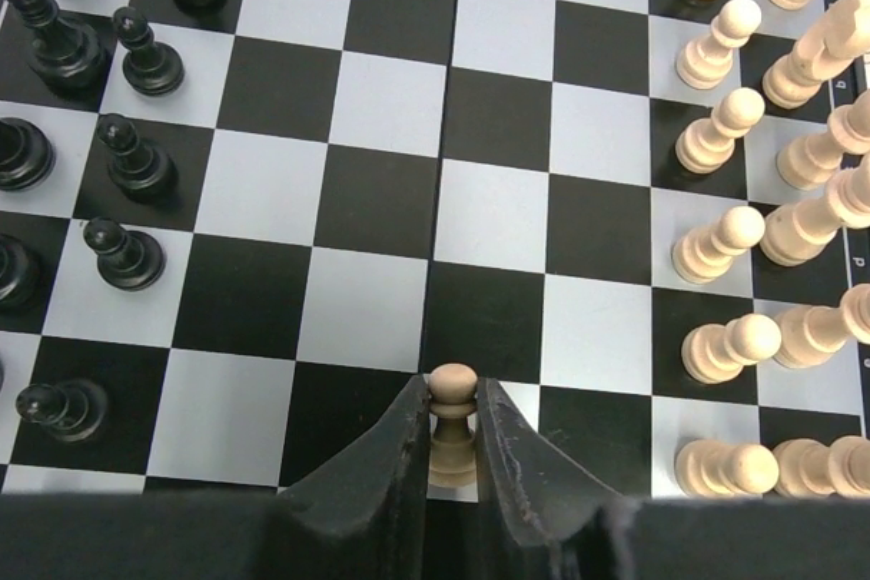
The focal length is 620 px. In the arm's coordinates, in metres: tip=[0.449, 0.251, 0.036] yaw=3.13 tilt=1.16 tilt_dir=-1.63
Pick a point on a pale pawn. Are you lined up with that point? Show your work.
Pale pawn: at (707, 56)
Where the gripper would land if lowered straight down: (454, 394)
Offset right in the picture ≈ 0.078 m
Offset up in the picture ≈ 0.106 m
Picture right, in the arm's axes = (cos(yaw), sin(yaw)) = (cos(3.13), sin(3.13)) = (-1.000, 0.012)
Picture up, in the arm's axes = (-sin(yaw), cos(yaw)) = (-0.012, -1.000)
Move = offset right × picture right + offset up × picture up = 0.078 × (-1.000, 0.012) + 0.106 × (-0.012, -1.000) = (-0.079, -0.105) m
New position = tip + move = (0.449, 0.251) + (-0.079, -0.105) = (0.370, 0.146) m
Distance to move = √((-0.079)² + (-0.105)²) = 0.131 m
Lined up (within 0.02 m)? 0.131 ≥ 0.02, so no
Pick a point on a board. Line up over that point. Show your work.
Board: at (424, 118)
Where the gripper would land if lowered straight down: (454, 394)
Offset right in the picture ≈ -0.008 m
Offset up in the picture ≈ 0.083 m
Picture right, in the arm's axes = (cos(yaw), sin(yaw)) = (cos(3.13), sin(3.13)) = (-1.000, 0.012)
Picture up, in the arm's axes = (-sin(yaw), cos(yaw)) = (-0.012, -1.000)
Move = offset right × picture right + offset up × picture up = -0.008 × (-1.000, 0.012) + 0.083 × (-0.012, -1.000) = (0.007, -0.083) m
New position = tip + move = (0.449, 0.251) + (0.007, -0.083) = (0.456, 0.168) m
Distance to move = √(0.007² + (-0.083)²) = 0.083 m
Lined up before moving (within 0.02 m)? 0.083 ≥ 0.02, so no
